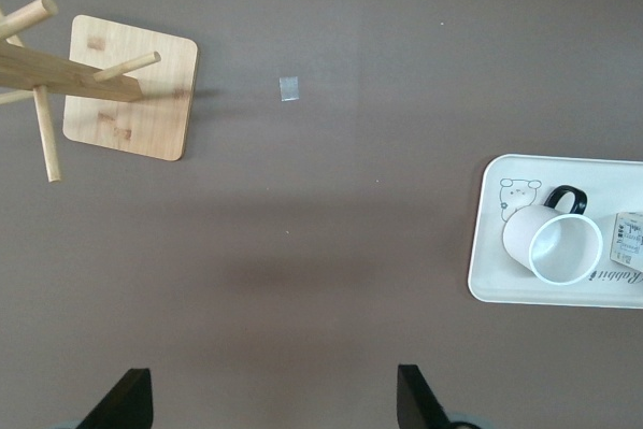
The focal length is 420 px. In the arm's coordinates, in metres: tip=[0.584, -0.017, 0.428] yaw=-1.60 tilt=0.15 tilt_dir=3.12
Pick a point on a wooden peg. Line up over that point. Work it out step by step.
Wooden peg: pixel (43, 9)
Going straight down, the gripper lands at: (296, 189)
Gap right in the image ≈ -0.129 m
Gap up in the image ≈ 0.159 m
Image right, in the arm's axes = (cos(yaw), sin(yaw)) = (cos(-1.60), sin(-1.60)) = (-0.029, -1.000)
Image up, in the arm's axes = (-sin(yaw), cos(yaw)) = (1.000, -0.029)
Move = gap right * image right + gap up * image up = -0.129 * (-0.029, -1.000) + 0.159 * (1.000, -0.029) = (0.163, 0.124) m
Target = tip + move = (0.584, -0.017) + (0.163, 0.124) = (0.747, 0.107) m
Length of the move = sqrt(0.163^2 + 0.124^2) = 0.205 m
Lined up already (within 0.02 m)? 0.205 >= 0.02, so no
